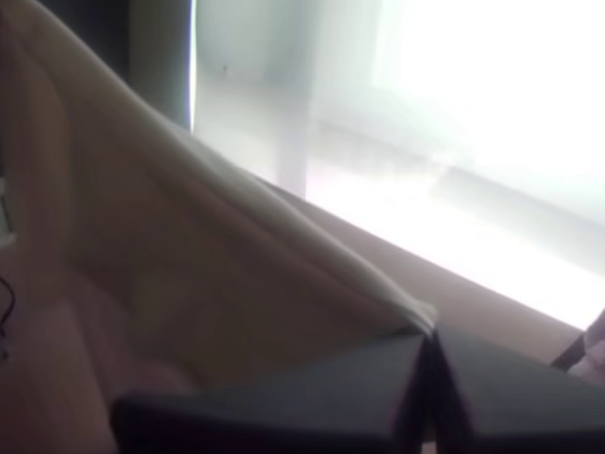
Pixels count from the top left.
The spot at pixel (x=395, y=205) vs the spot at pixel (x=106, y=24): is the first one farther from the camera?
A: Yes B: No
B
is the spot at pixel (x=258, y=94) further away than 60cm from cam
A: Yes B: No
A
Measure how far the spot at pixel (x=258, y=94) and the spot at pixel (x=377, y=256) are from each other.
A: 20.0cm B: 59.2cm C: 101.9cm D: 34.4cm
B
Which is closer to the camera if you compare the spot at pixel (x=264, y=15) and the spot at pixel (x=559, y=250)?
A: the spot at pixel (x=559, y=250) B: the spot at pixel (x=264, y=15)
A
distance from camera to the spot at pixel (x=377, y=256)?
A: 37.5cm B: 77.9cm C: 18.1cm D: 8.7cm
B
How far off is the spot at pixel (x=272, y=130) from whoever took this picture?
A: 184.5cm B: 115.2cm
B
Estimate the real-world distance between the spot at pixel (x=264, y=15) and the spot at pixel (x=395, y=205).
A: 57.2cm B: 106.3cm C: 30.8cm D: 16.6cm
A
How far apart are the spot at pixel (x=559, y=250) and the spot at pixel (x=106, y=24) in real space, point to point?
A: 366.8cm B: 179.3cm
B
